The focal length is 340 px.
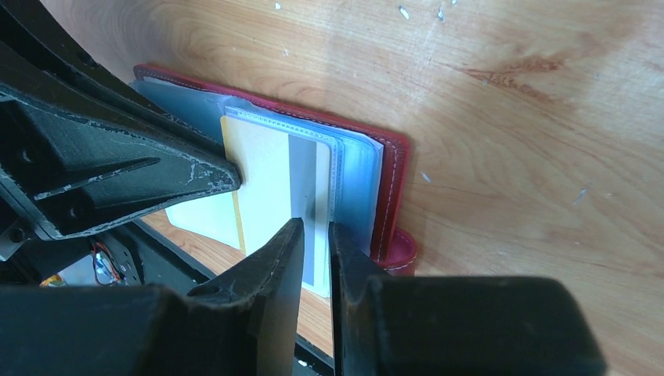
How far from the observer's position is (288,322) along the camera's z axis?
105 mm

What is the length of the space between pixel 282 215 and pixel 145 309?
0.126m

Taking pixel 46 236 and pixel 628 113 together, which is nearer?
pixel 628 113

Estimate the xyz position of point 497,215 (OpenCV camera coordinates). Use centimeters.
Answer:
(5.7, 1.0, 11.3)

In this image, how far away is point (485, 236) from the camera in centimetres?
11.9

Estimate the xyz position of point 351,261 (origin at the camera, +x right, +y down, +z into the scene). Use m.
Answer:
(0.007, 0.021, 0.094)

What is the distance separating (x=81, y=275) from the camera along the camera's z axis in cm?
45.6

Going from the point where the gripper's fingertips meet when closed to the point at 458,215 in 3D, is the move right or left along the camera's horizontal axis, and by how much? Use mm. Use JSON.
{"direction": "right", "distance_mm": 53}

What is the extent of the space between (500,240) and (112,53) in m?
0.225

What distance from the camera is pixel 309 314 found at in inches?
8.38

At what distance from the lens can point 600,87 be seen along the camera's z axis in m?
0.082

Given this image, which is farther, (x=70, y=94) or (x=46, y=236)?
(x=46, y=236)

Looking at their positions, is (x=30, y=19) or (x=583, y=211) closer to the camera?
(x=583, y=211)

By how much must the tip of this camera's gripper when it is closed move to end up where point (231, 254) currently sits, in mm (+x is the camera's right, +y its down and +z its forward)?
(-61, 29, 84)

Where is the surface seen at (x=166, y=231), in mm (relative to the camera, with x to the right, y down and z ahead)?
(-134, 38, 277)

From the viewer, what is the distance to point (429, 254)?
13.7cm

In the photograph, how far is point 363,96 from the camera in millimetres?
119

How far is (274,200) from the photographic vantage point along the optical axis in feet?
0.514

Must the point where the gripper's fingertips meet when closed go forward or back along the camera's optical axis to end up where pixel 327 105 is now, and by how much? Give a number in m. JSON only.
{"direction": "back", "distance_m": 0.020}

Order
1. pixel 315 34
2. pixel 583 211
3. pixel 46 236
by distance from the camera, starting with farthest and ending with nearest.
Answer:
pixel 46 236 → pixel 315 34 → pixel 583 211

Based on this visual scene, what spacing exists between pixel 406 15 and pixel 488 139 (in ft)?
0.146

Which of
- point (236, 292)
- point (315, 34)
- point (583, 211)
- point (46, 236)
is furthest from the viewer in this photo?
point (46, 236)

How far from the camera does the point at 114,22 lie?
0.590ft

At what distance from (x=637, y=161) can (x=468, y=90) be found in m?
0.046

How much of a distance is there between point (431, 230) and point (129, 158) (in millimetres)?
129

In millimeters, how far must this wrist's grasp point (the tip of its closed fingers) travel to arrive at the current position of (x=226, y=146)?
55

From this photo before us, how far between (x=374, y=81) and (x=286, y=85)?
3.9 cm
